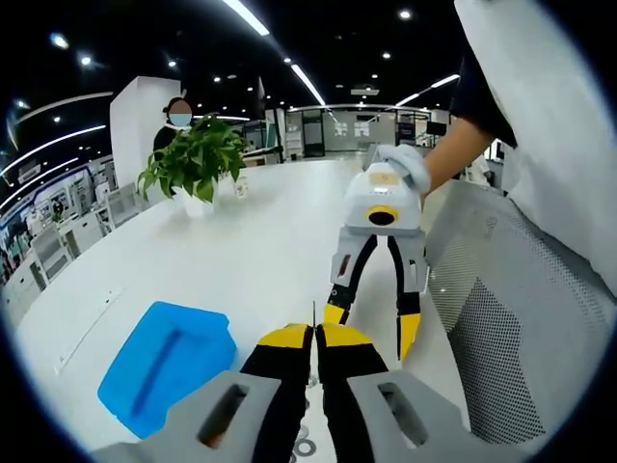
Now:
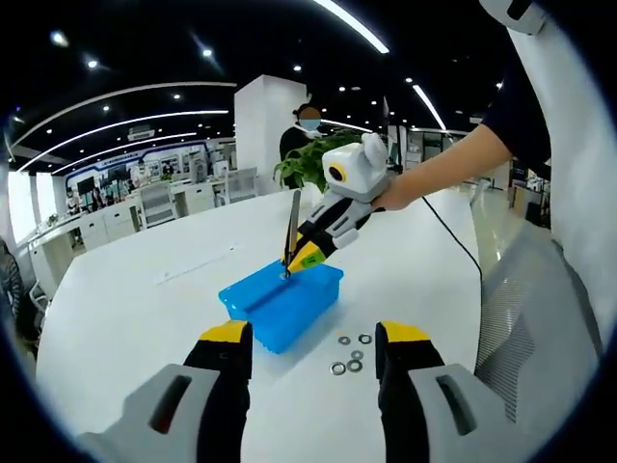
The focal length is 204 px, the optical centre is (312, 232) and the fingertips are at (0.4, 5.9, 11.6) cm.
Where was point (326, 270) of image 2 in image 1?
[205, 317]
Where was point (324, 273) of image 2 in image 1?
[205, 322]
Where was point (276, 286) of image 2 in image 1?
[157, 350]
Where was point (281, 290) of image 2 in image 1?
[166, 354]
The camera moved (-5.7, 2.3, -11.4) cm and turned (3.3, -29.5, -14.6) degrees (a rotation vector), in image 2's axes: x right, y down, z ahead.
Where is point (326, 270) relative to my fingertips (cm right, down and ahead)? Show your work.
Match in image 1: (205, 317)
Lens distortion: too large to triangulate
Depth ~ 34.0 cm
Right of the camera = (x - centre x) * depth / focal length = (326 - 312) * 34.0 / 204 = 2.3 cm
Down from the camera = (y - centre y) * depth / focal length = (270 - 232) * 34.0 / 204 = 6.3 cm
From the fingertips = (right, down, depth) - fingertips = (2.3, 6.3, 34.0) - (0.4, 5.9, 11.6) = (1.9, 0.4, 22.4) cm
Would closing now pinch that exact spot? no
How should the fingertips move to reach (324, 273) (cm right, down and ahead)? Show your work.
Match in image 1: (205, 322)
Lens distortion: too large to triangulate
Depth ~ 34.4 cm
Right of the camera = (x - centre x) * depth / focal length = (324 - 312) * 34.4 / 204 = 2.0 cm
Down from the camera = (y - centre y) * depth / focal length = (273 - 232) * 34.4 / 204 = 6.9 cm
From the fingertips = (right, down, depth) - fingertips = (2.0, 6.9, 34.4) - (0.4, 5.9, 11.6) = (1.6, 1.0, 22.8) cm
Would closing now pinch that exact spot? no
